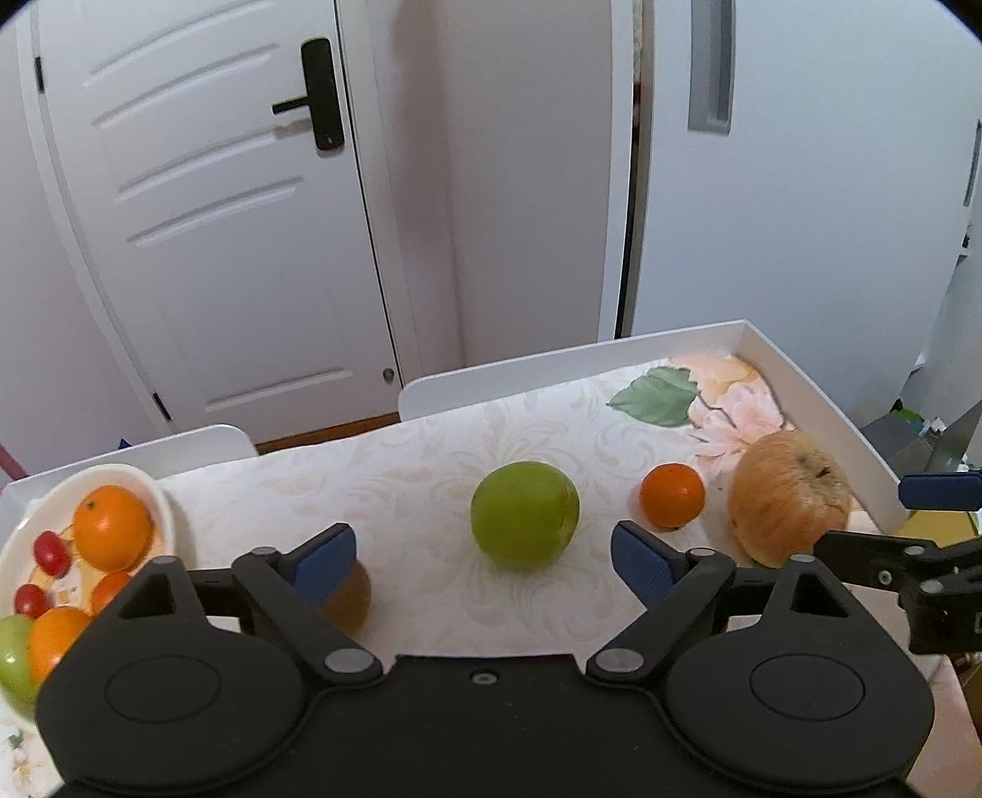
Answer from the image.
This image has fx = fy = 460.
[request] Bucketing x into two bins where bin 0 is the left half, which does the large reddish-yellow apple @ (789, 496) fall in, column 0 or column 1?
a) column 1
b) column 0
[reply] a
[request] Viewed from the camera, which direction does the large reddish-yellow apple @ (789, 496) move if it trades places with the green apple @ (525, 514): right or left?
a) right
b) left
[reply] b
